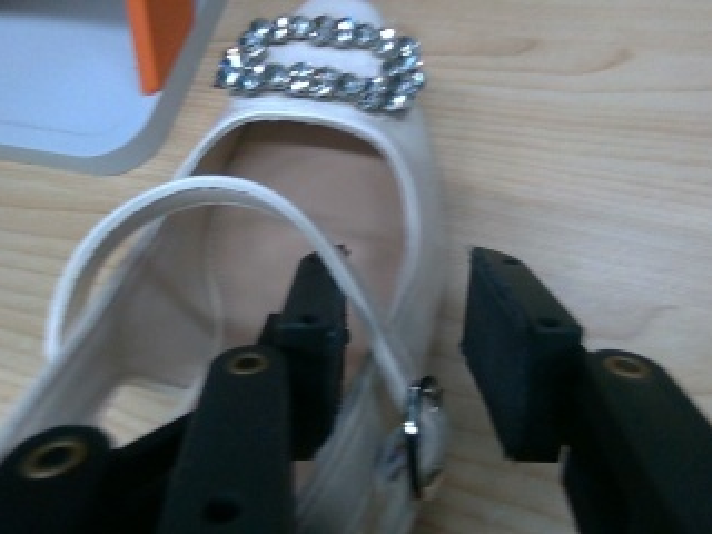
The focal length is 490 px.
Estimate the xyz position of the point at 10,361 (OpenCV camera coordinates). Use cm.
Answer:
(-11.5, 3.1, 16.0)

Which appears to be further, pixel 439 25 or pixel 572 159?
pixel 439 25

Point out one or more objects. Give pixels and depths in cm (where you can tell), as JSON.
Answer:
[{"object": "shoe", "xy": [279, 212]}, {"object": "crystal buckle", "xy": [323, 61], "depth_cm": 14.1}]

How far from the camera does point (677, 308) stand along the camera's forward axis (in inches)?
5.61

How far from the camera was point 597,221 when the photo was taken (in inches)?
6.10

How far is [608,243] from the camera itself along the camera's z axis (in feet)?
0.499

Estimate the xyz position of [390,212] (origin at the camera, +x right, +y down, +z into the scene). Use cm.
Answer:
(1.1, -1.7, 15.5)

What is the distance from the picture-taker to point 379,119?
13.2cm

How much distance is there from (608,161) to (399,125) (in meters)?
0.080

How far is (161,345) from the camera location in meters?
0.126

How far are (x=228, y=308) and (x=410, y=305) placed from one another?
0.066m

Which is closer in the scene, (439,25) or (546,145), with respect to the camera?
(546,145)

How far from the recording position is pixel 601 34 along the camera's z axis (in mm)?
181

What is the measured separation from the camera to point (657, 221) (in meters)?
0.153

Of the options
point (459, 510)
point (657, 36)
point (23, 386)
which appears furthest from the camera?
point (657, 36)

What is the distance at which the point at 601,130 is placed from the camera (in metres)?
0.167

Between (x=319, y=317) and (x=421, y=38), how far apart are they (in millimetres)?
152

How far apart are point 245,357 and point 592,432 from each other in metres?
0.049
